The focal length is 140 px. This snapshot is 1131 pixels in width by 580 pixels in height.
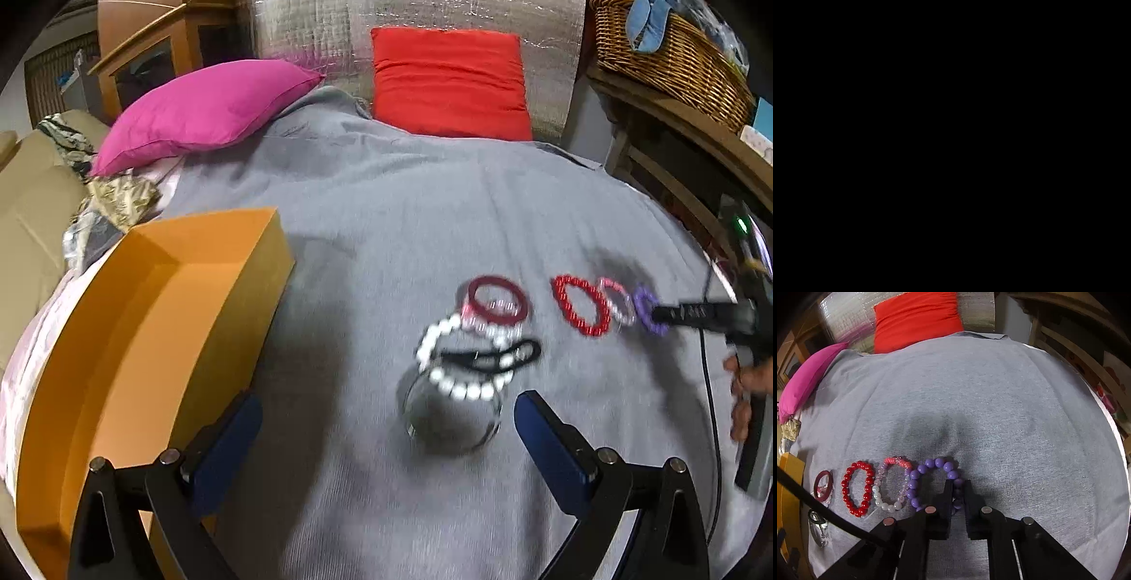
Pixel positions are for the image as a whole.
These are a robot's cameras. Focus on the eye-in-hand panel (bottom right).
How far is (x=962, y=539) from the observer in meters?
0.100

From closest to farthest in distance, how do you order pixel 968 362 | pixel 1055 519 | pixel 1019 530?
1. pixel 1019 530
2. pixel 1055 519
3. pixel 968 362

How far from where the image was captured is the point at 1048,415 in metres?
0.143

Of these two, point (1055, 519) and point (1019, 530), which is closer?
point (1019, 530)

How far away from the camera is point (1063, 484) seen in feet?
0.349

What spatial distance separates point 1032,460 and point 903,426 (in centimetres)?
15.4

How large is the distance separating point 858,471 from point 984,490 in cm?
15.0

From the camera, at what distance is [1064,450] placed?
12.1 cm

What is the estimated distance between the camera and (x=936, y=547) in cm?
9.7

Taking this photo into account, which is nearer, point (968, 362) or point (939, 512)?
point (939, 512)

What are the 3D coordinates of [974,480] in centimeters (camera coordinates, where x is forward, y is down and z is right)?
(12.2, 3.1, 1.6)

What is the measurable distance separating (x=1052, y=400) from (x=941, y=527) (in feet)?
0.674

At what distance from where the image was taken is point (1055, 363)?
8.12 inches

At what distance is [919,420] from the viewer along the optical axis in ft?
0.525

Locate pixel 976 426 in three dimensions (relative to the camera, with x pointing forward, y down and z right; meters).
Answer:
(0.147, -0.023, 0.023)

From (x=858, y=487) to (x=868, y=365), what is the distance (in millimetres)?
389

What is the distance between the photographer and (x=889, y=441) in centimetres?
15.2
